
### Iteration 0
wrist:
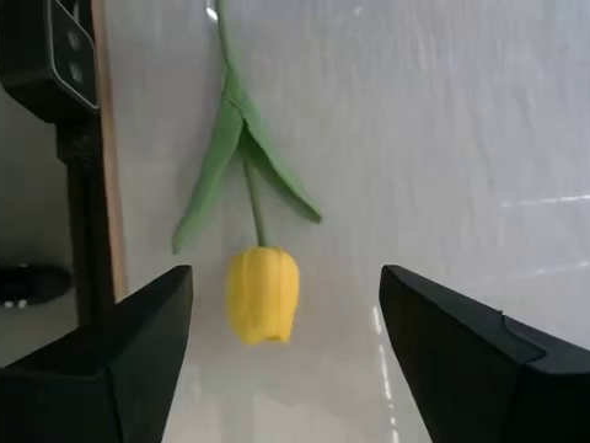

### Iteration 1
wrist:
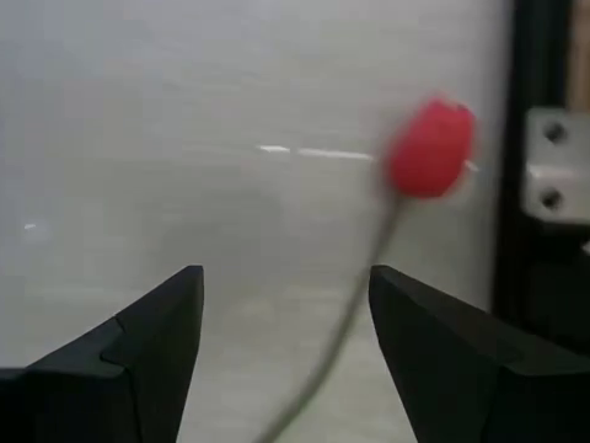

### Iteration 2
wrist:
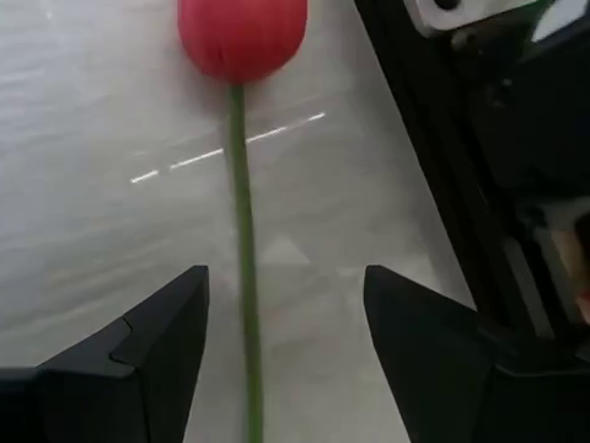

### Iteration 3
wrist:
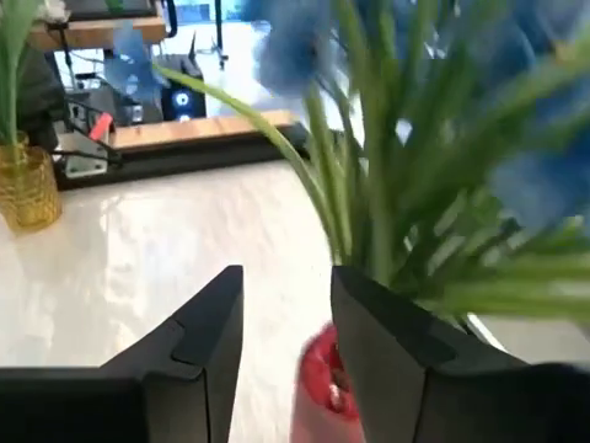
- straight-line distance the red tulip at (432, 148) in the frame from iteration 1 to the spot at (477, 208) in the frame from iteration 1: 5 centimetres
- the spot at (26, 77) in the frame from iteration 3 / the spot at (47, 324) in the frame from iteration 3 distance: 27 centimetres
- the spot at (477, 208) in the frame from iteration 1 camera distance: 22 centimetres
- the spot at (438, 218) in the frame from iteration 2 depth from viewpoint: 14 centimetres
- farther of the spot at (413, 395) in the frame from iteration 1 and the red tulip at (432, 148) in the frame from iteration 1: the red tulip at (432, 148) in the frame from iteration 1
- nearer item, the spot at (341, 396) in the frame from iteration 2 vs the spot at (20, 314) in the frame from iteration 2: the spot at (20, 314) in the frame from iteration 2
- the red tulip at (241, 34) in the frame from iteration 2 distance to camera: 10 centimetres
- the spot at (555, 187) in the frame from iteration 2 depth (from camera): 11 centimetres
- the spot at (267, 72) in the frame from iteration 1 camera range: 20 centimetres
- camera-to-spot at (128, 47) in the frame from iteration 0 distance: 22 centimetres
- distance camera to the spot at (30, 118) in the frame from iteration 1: 19 centimetres
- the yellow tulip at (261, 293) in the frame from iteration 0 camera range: 18 centimetres
